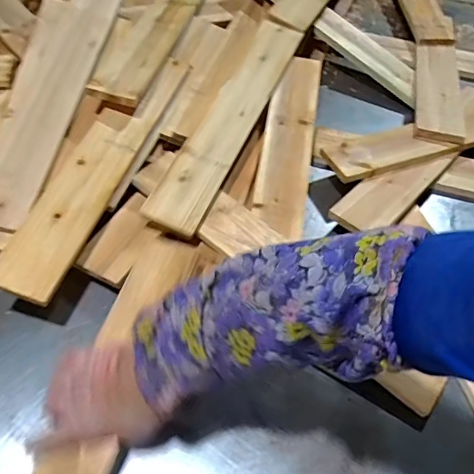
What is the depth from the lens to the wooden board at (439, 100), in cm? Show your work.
Edges: (439, 45), (440, 140)
Actual size across the view ≈ 18.0 cm
Size in the image = √((440 - 439)² + (140 - 45)²) = 95 px
Focal length ≈ 460 px
Depth = focal length · actual size / size in the image = 460 · 18.0 / 95 = 87.2 cm
